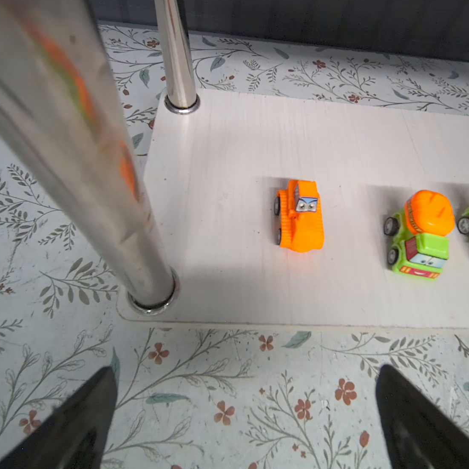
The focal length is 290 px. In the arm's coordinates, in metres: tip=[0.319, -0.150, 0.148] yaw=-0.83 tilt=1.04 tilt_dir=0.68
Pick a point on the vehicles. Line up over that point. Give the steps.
Vehicles: at (420, 232)
Spot straight below the gripper: (223, 401)
Gap right in the picture ≈ 0.120 m
Gap up in the picture ≈ 0.084 m
Picture right, in the arm's axes = (cos(yaw), sin(yaw)) = (cos(-0.83), sin(-0.83)) = (0.675, -0.738)
Picture up, in the arm's axes = (-sin(yaw), cos(yaw)) = (0.738, 0.675)
Move = gap right · picture right + gap up · picture up = 0.120 · (0.675, -0.738) + 0.084 · (0.738, 0.675) = (0.143, -0.032) m
New position = tip + move = (0.319, -0.150) + (0.143, -0.032) = (0.462, -0.182) m
Length of the move = √(0.143² + (-0.032)²) = 0.147 m
Lined up before moving (within 0.02 m)? 0.147 ≥ 0.02, so no
